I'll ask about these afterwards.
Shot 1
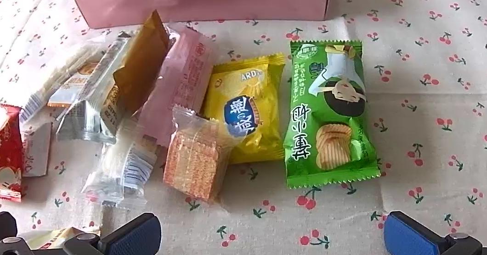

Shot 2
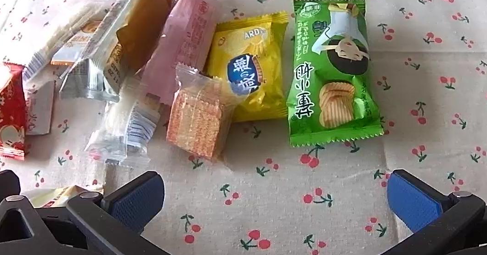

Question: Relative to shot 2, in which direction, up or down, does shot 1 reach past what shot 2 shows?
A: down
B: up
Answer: B

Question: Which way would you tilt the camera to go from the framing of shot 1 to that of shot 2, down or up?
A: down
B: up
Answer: A

